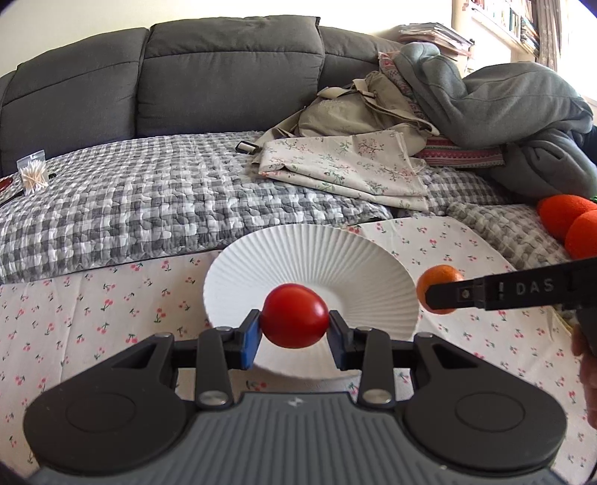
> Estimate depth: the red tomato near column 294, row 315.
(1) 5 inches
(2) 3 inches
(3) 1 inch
(1)
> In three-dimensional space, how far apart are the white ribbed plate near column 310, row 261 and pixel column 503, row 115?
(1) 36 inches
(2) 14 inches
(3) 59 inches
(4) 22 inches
(4)
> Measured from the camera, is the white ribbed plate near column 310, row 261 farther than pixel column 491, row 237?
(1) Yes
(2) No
(2)
